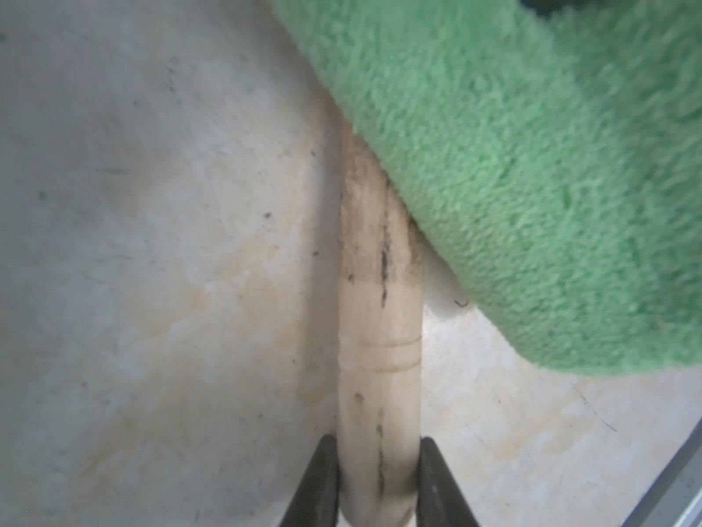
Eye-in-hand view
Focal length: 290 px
Q: farther from camera: the point at (668, 471) than the stiff wooden sickle handle at (379, 319)?
A: Yes
Q: the depth at the point at (643, 484)?
A: 12.6 cm
Q: Is the point at (318, 338) out past 4 cm from the camera?
A: Yes
Q: In the actual world, the point at (40, 297) is how far from the stiff wooden sickle handle at (379, 319)?
A: 8.0 cm
